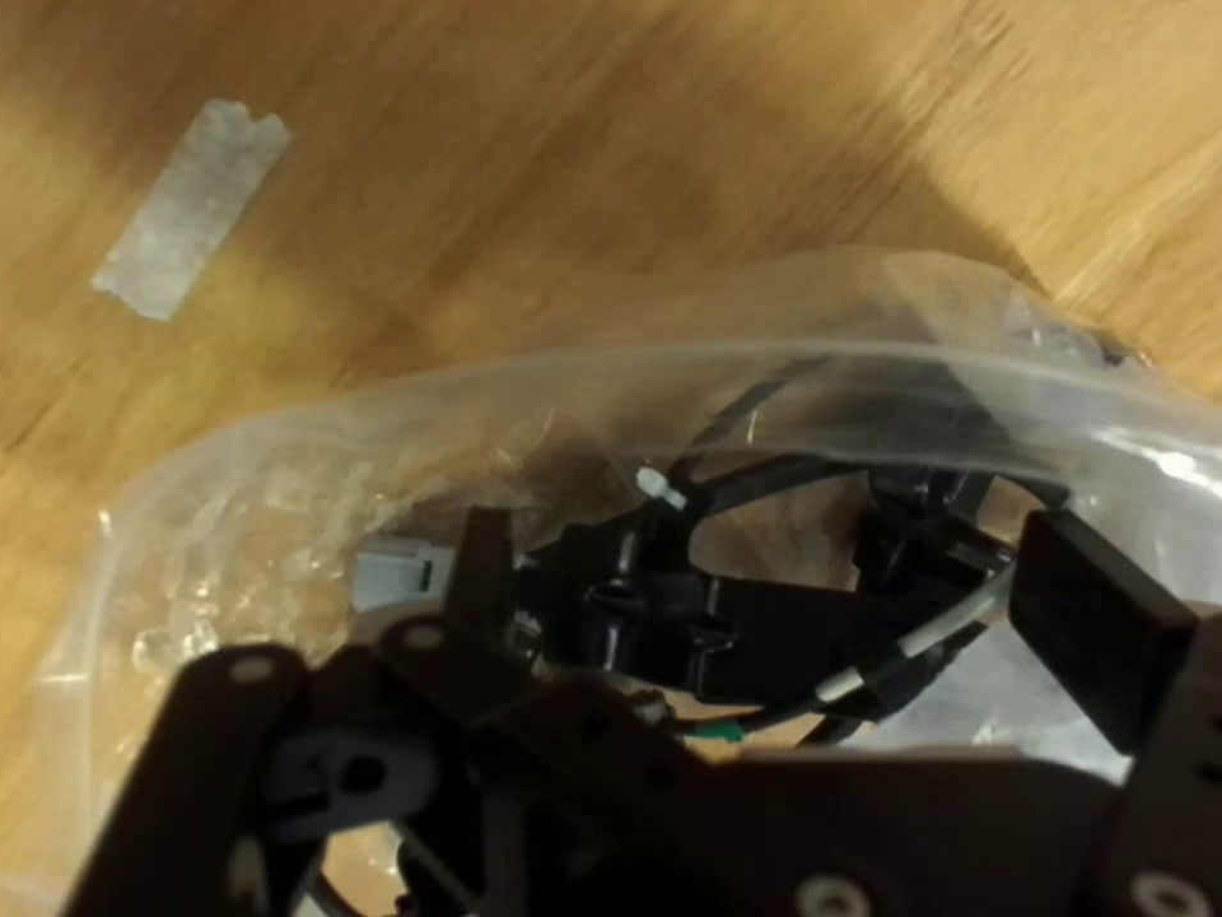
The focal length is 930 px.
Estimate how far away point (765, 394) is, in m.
0.21
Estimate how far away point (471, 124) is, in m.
0.17
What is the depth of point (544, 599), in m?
0.19
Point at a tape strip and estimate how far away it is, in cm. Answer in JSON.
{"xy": [225, 154], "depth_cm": 15.6}
